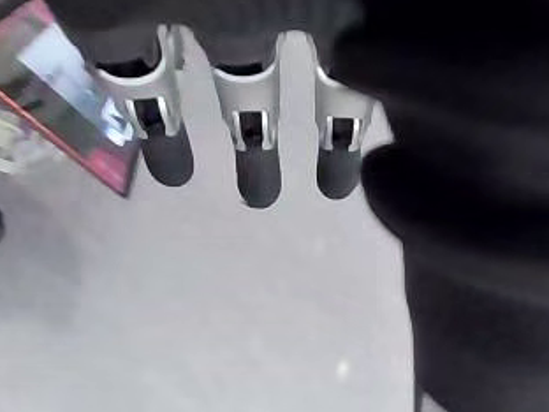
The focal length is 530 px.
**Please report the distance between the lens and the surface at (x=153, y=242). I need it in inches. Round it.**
32 in

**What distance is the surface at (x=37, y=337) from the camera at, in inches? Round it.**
23 in

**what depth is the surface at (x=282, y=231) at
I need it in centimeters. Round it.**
95 cm

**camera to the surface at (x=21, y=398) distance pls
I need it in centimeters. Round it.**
53 cm

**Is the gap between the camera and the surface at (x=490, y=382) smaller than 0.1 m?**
yes

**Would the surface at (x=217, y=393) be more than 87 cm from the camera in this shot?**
no

